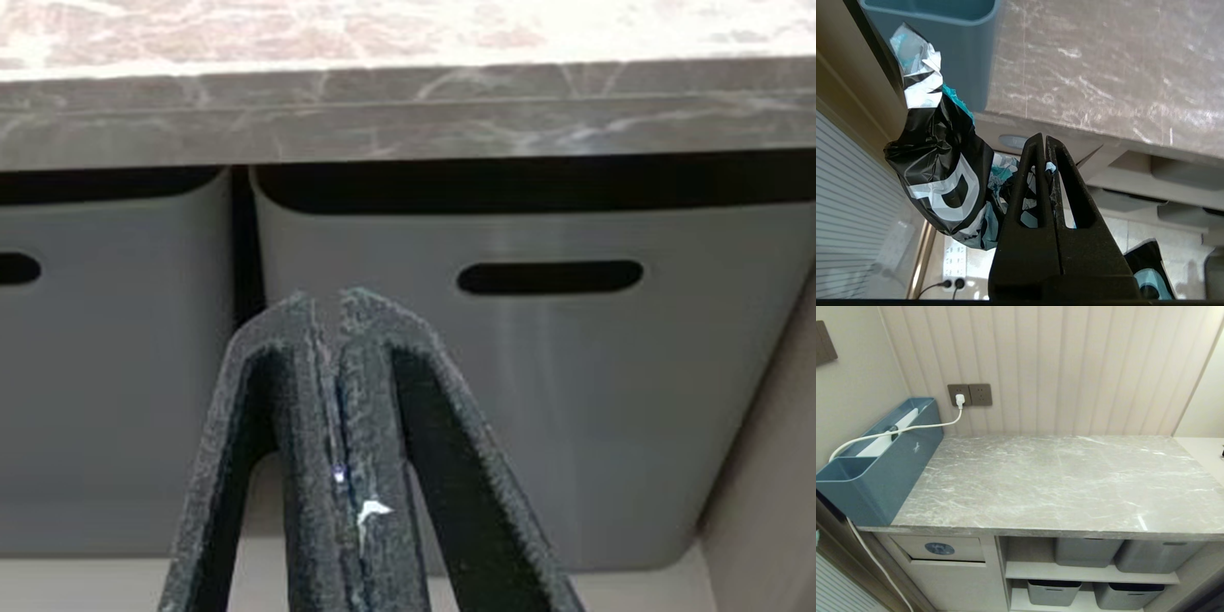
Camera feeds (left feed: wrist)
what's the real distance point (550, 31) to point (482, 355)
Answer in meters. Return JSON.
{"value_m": 0.221}
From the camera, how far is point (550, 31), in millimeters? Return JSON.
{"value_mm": 439}
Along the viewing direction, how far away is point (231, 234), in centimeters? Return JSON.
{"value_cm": 61.4}
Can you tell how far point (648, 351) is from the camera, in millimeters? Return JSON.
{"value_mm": 640}
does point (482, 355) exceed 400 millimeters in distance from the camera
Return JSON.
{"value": true}
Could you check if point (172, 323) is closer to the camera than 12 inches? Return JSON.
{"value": false}
